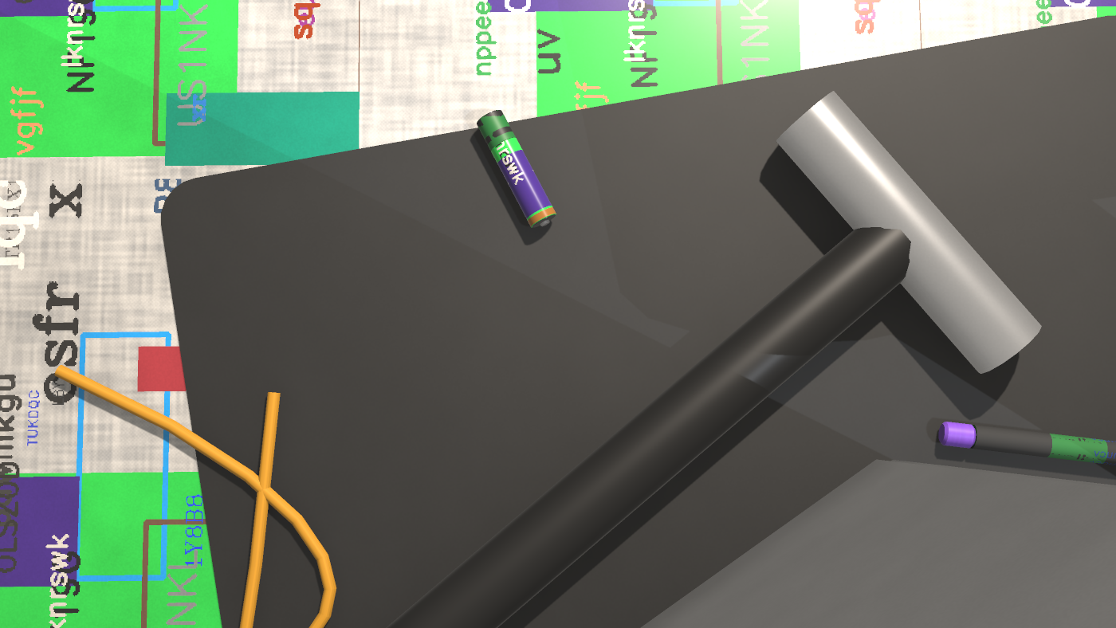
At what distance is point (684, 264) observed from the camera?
0.426m

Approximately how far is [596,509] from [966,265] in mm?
153

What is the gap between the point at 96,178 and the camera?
43.0 centimetres

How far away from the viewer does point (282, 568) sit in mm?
416

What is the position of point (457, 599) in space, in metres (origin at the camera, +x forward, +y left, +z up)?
(0.391, 0.034, -0.096)

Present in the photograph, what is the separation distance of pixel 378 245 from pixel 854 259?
0.171 metres

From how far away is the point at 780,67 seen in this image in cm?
43.4

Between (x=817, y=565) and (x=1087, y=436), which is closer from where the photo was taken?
(x=817, y=565)

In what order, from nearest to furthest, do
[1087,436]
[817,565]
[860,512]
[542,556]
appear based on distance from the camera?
[817,565], [860,512], [542,556], [1087,436]

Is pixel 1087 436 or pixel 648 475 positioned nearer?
pixel 648 475

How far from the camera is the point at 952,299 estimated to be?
0.401 metres

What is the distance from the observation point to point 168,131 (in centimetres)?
43.1

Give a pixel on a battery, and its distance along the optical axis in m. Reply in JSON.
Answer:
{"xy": [516, 168], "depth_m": 0.419}

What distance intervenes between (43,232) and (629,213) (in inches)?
8.53

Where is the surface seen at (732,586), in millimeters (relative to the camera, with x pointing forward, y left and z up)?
(380, -57, -90)

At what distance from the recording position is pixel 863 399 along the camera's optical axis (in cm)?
42.2

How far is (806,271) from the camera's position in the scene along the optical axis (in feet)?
1.350

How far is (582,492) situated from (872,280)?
0.124 metres
